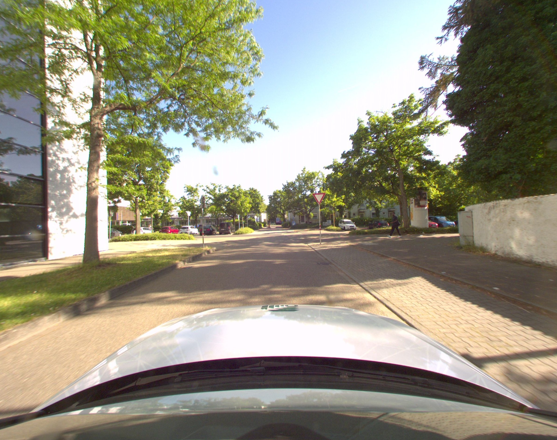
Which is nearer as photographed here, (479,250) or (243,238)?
(479,250)

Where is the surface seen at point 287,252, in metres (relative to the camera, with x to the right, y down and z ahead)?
(0.43, 1.59, 11.27)

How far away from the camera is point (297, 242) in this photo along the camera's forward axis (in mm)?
16275

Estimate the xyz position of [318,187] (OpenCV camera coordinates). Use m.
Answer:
(7.42, -5.97, 42.32)

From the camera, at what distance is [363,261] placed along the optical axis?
7.98 meters

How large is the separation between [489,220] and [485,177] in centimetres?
273

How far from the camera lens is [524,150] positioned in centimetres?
767

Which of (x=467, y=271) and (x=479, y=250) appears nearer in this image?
(x=467, y=271)

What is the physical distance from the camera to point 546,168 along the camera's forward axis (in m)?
7.70

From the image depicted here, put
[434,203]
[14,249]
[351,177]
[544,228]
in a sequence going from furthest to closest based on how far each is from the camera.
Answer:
[434,203] → [351,177] → [14,249] → [544,228]

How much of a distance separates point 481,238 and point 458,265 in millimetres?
3194

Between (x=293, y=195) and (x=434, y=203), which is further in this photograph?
(x=434, y=203)

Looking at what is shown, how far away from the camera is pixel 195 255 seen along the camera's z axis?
10.4 metres

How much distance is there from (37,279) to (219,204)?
31.6 meters

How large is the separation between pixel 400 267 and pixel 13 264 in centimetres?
1532

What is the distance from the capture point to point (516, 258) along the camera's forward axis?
6.37 meters

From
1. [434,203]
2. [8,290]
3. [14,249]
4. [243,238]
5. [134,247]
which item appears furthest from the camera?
[434,203]

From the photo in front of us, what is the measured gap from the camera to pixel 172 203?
1840 inches

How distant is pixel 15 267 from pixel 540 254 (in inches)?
672

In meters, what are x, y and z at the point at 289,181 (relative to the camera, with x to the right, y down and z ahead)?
(1.84, -6.91, 41.15)

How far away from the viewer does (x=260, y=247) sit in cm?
1373

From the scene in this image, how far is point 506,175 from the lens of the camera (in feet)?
24.8

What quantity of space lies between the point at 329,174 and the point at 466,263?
38.2 m
